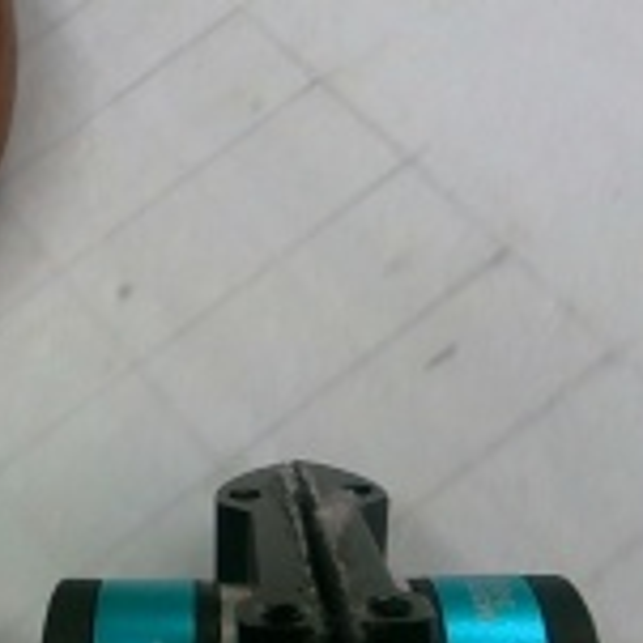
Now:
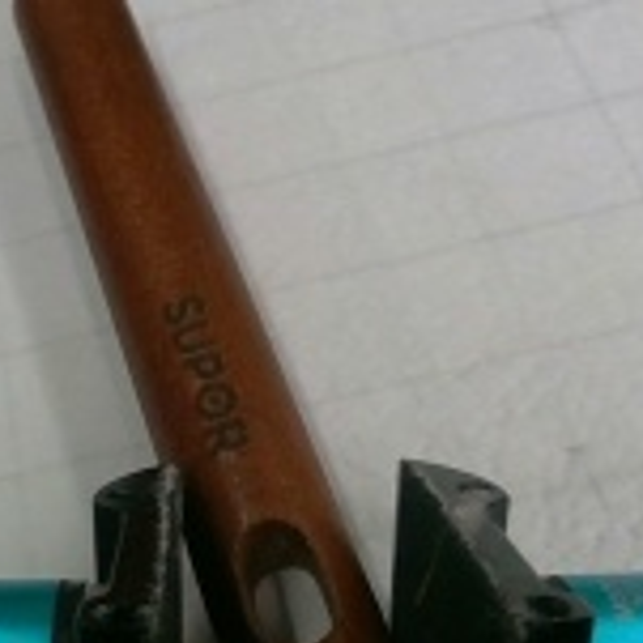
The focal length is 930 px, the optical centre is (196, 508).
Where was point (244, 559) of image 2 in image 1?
moved
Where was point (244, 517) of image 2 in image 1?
moved
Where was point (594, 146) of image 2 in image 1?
out of view
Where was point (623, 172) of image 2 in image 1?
out of view
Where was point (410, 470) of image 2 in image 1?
on the gripper
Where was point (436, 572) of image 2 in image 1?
on the gripper
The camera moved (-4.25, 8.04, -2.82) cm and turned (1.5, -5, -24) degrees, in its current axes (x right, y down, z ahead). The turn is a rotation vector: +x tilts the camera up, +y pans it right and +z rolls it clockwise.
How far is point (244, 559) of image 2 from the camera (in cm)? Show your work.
Match in image 1: it moved, so can't triangulate
Estimated depth: about 9.0 cm
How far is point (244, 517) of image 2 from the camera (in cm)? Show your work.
Match in image 1: it moved, so can't triangulate
Estimated depth: about 9.1 cm
